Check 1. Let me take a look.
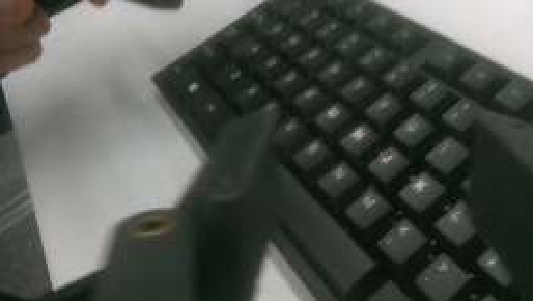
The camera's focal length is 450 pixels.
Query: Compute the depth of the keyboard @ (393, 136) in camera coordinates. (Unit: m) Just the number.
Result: 0.187
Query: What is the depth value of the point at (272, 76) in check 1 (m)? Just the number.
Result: 0.238
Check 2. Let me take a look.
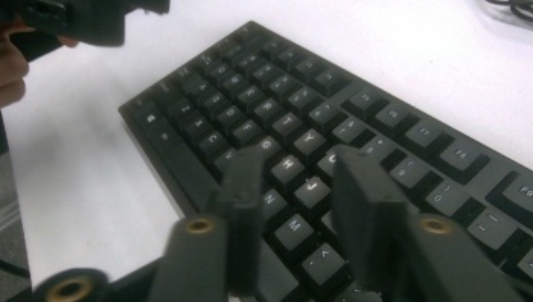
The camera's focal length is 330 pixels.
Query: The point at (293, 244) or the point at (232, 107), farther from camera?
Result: point at (232, 107)
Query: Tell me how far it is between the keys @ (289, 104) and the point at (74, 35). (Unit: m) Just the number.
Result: 0.112
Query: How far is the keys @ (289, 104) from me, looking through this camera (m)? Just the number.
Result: 0.195
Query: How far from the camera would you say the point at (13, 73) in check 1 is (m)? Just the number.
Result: 0.370
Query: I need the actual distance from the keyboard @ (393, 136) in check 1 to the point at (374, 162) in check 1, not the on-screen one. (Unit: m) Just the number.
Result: 0.016
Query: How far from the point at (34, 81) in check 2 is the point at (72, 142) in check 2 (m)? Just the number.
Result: 0.126
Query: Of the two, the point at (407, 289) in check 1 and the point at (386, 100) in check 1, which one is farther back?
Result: point at (386, 100) in check 1
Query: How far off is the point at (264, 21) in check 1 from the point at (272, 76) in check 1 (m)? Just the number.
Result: 0.052
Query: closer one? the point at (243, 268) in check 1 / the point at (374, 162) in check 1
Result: point at (243, 268) in check 1
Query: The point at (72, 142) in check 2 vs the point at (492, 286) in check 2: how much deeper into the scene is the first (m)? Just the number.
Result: 0.202
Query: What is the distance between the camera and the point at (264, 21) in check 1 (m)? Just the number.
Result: 0.272
